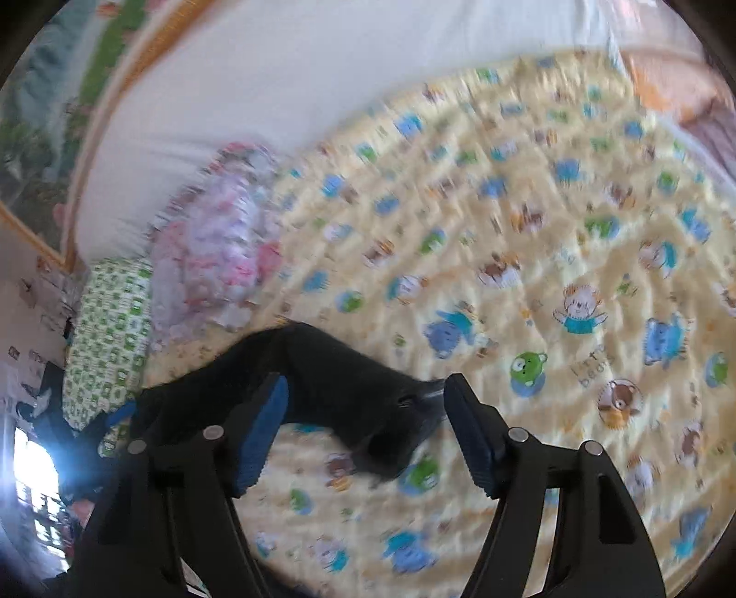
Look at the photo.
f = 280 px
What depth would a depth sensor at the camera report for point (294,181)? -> around 372 mm
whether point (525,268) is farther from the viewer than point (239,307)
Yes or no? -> no
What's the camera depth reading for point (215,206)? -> around 376 mm
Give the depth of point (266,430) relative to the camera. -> around 86 mm
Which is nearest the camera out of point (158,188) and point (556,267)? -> point (556,267)
